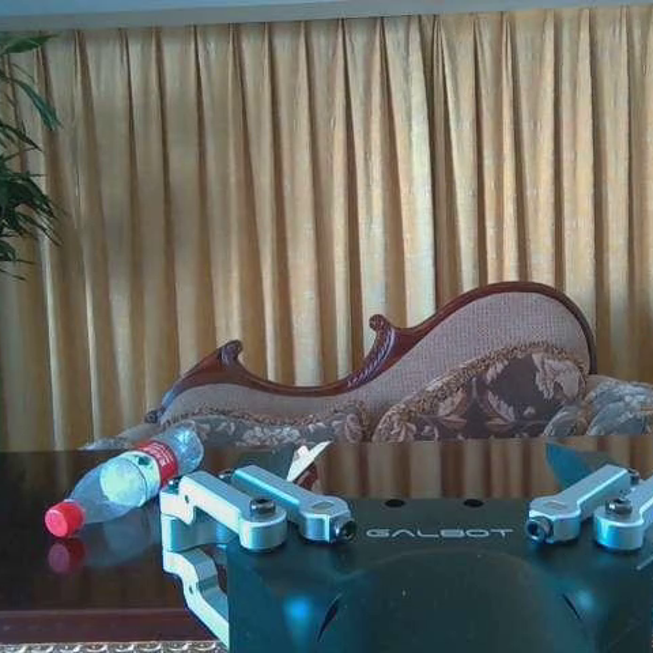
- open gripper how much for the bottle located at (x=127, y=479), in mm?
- About 61 mm.
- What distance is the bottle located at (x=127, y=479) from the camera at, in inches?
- Maybe 23.2 in.
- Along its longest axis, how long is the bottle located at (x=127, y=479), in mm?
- I'd guess 200 mm.
